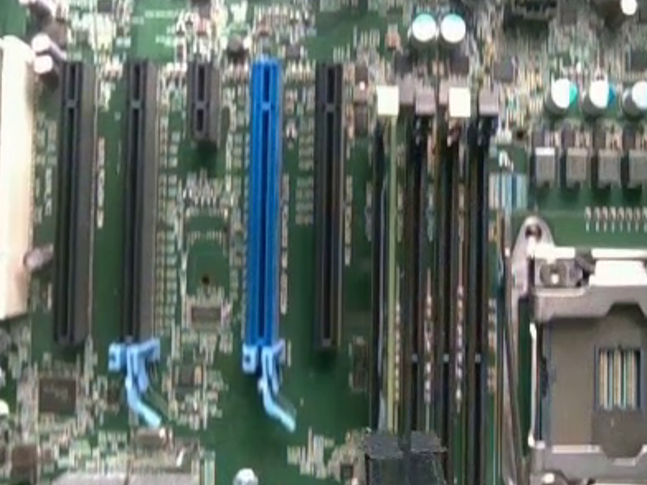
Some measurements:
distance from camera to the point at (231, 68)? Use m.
0.217

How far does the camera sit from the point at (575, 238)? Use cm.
21.2

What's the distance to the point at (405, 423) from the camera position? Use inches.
8.4

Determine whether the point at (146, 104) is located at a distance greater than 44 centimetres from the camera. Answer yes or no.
no

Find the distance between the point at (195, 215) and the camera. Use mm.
219

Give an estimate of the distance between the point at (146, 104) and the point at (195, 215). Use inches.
1.5

